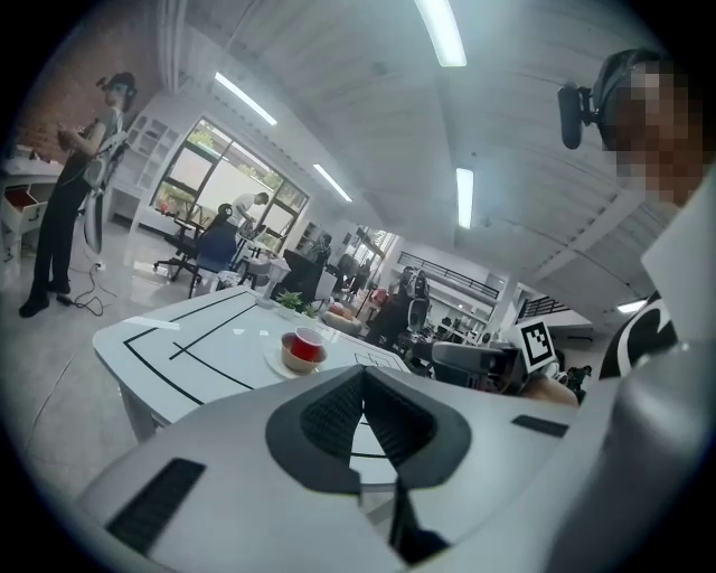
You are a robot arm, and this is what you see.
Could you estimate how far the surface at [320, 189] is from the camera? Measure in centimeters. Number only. 452
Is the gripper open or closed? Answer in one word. Open
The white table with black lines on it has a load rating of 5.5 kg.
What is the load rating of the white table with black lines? 5.5 kg
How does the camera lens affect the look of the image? It gives a wide, curved fisheye view with dark corners.
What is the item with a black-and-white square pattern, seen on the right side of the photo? A fiducial marker tag
